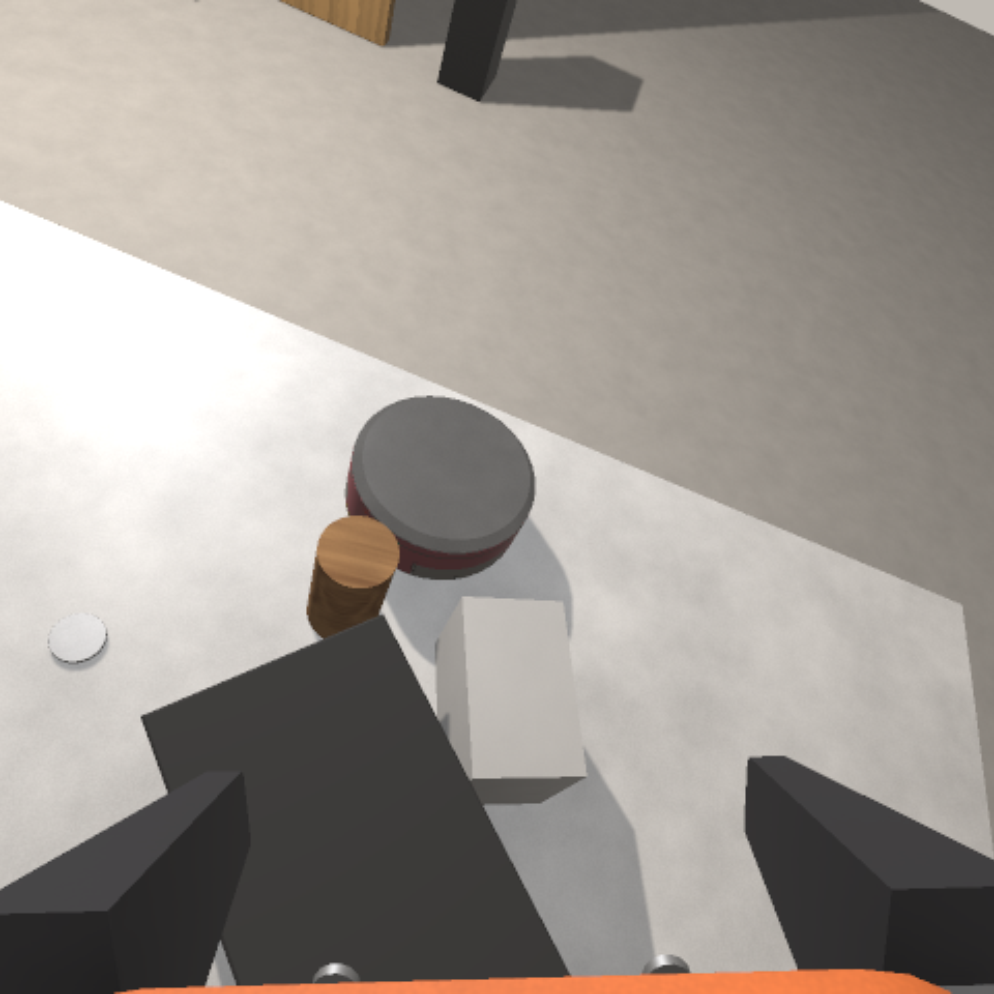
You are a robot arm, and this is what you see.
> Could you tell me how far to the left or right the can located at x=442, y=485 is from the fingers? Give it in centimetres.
Something like 2.0 cm to the left.
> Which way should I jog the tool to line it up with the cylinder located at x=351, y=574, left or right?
Hmm, left.
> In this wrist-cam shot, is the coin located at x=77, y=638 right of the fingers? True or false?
false
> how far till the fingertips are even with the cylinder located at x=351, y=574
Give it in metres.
About 0.142 m along the axis.
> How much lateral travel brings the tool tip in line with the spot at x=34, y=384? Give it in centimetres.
Looks like 20.6 cm to the left.
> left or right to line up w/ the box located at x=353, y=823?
Easy: left.
